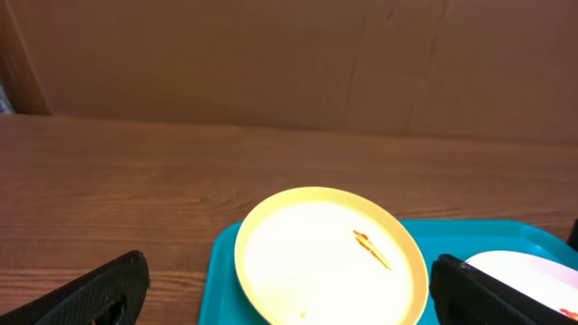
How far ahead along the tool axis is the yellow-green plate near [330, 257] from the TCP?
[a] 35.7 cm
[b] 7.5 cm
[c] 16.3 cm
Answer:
c
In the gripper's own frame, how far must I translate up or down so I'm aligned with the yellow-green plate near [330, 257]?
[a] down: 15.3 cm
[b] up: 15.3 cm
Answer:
a
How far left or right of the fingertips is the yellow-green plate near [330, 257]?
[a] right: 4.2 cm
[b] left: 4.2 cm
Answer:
a
